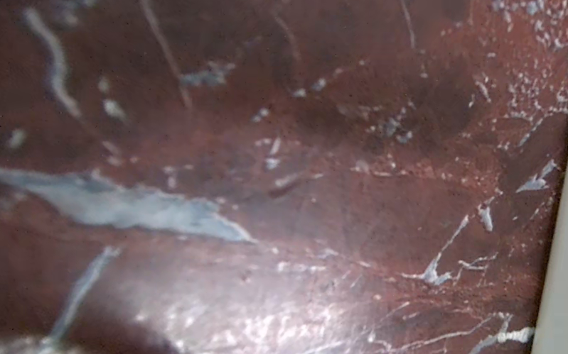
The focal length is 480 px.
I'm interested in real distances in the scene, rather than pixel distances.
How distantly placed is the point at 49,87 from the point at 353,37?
0.167 feet

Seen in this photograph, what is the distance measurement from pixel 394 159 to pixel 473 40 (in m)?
0.034

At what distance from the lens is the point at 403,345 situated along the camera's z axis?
0.131m

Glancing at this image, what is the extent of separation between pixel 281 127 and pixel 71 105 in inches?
1.29

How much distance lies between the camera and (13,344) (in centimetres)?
9.6

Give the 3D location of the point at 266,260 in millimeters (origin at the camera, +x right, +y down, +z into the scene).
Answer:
(-2, 17, 108)

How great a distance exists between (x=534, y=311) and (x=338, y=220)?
0.093 metres

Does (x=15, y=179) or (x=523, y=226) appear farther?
(x=523, y=226)

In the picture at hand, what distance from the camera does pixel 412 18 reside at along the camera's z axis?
10.2 centimetres

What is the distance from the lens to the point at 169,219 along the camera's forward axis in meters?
0.098

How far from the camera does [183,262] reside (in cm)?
10.1

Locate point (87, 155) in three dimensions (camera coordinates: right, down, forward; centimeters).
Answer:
(-2.9, -0.3, 9.1)

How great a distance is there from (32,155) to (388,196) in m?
0.066

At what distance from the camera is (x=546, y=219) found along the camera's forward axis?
0.457 ft

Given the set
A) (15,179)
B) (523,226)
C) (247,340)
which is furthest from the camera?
(523,226)

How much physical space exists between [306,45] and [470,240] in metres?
0.071

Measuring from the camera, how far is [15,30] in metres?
0.083

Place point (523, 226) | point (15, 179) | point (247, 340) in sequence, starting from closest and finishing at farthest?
point (15, 179), point (247, 340), point (523, 226)

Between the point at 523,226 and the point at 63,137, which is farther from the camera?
the point at 523,226

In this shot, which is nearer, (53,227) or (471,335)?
(53,227)

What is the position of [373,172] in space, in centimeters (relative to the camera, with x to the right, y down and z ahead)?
(2.1, -0.1, 11.0)

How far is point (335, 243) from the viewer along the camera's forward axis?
0.112 meters

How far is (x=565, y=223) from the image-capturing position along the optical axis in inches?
5.23
